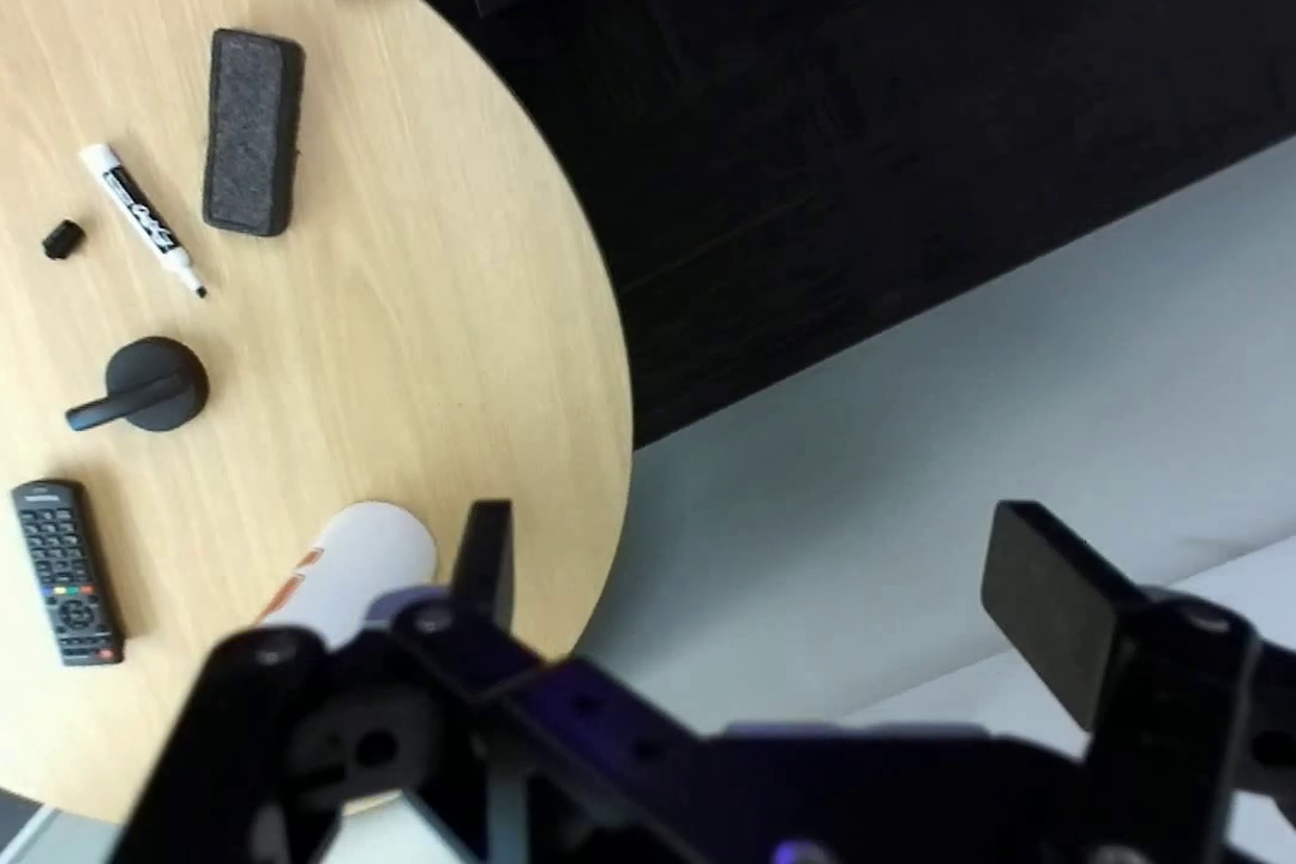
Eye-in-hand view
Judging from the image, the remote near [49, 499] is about 16cm long.
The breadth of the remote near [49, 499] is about 5cm.
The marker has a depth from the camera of 59cm.
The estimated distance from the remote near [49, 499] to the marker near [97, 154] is 26cm.
